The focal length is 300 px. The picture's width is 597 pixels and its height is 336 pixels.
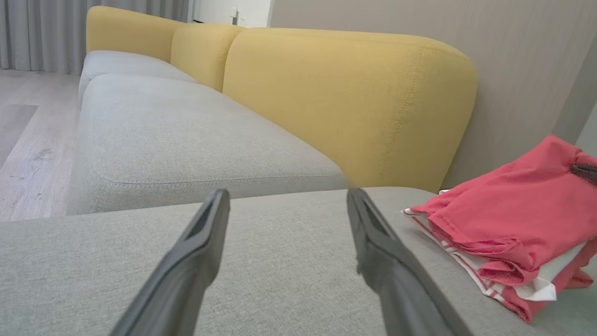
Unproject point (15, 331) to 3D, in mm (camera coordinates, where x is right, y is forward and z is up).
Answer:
(-162, 153, -94)

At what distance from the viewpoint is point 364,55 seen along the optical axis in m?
0.77

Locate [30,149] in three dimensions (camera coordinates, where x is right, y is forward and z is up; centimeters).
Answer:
(-112.0, 116.1, 7.9)

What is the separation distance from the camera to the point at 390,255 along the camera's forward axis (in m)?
0.08

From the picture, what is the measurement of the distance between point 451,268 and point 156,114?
69.0 cm

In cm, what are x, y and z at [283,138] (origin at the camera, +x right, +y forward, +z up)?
(-4.1, 77.5, 7.7)

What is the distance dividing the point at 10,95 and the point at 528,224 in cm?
263.5

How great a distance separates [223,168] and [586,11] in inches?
33.24

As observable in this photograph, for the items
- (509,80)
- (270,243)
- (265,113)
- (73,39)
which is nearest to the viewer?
(270,243)

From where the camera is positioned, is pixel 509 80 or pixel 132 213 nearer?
pixel 132 213

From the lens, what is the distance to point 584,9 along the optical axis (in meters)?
0.64

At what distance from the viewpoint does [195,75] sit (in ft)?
5.99

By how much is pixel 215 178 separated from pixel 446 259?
37.5cm

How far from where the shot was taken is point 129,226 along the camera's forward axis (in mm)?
279

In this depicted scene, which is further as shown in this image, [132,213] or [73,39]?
[73,39]

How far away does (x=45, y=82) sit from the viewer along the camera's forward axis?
2.25 m

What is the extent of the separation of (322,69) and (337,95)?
4.51 inches

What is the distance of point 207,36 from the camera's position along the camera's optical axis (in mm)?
1699

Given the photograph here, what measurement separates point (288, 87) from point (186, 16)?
9.212ft

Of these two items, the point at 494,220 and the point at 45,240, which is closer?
the point at 45,240

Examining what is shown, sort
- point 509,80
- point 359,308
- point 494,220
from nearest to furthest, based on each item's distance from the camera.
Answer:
1. point 359,308
2. point 494,220
3. point 509,80

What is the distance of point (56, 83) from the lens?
7.664ft

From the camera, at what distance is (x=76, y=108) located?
1.81 m
